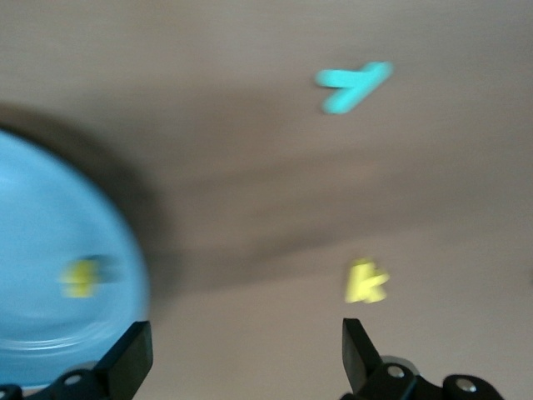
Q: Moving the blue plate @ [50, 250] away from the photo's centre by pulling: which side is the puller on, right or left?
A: Left
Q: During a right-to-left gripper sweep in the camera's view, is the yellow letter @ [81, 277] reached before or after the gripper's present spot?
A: After
